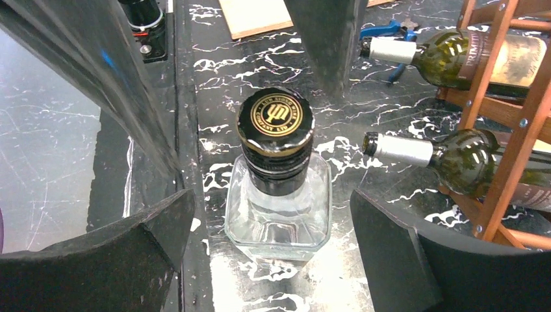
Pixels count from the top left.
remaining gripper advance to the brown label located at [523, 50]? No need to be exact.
approximately 22cm
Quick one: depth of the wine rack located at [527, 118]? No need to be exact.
approximately 23cm
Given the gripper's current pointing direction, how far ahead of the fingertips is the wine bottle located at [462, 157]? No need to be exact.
approximately 10cm
